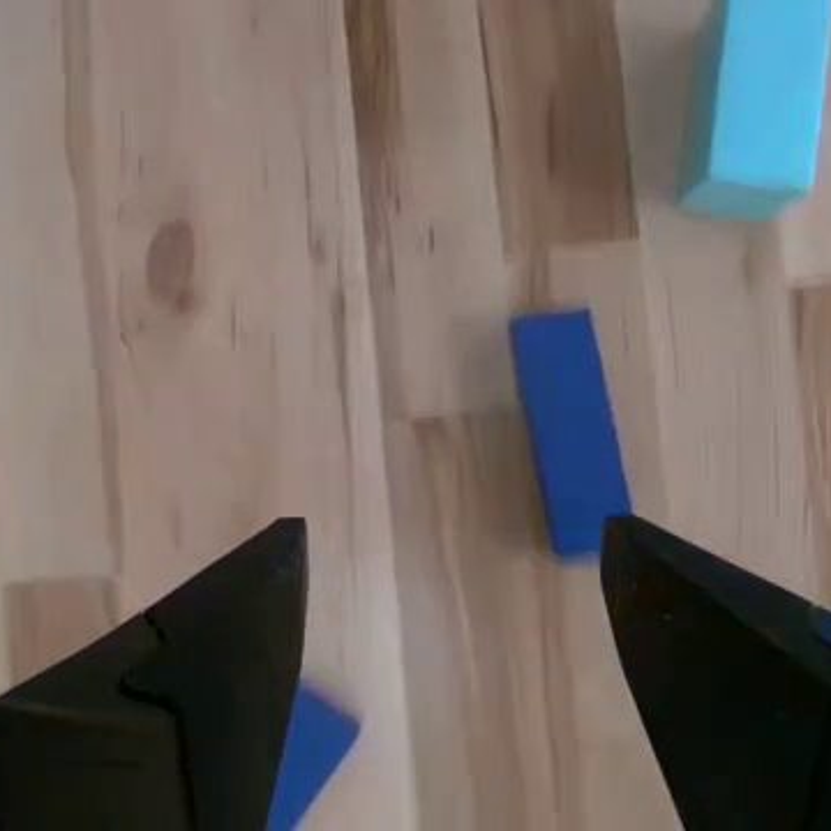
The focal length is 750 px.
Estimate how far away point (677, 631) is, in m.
0.083
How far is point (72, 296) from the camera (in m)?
0.252
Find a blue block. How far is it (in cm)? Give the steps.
Pixel: (555, 349)
Edge pixels: (548, 314), (596, 554)
Size in the image = √((596 - 548)² + (554 - 314)²) = 245 px
Real size ≈ 7.4 cm
Depth = focal length × real size / size in the image = 750 × 7.4 / 245 = 22.7 cm
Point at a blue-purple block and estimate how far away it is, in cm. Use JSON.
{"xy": [324, 728], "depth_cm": 23.3}
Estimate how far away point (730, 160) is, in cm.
20.9
